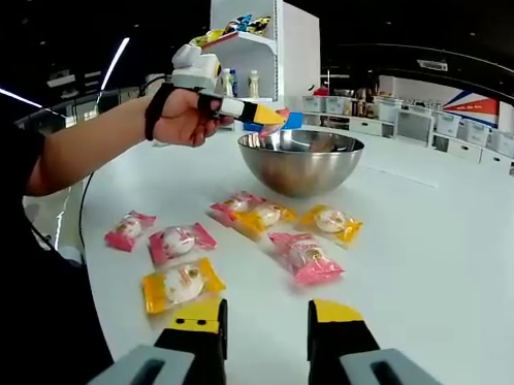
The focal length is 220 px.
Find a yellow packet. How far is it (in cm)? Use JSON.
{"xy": [178, 285], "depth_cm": 15.9}
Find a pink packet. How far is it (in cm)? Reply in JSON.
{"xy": [134, 225], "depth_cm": 24.3}
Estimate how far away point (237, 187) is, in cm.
39.3
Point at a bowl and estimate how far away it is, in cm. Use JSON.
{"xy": [299, 163], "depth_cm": 26.1}
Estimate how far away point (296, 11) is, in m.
2.413
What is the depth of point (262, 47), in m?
1.063
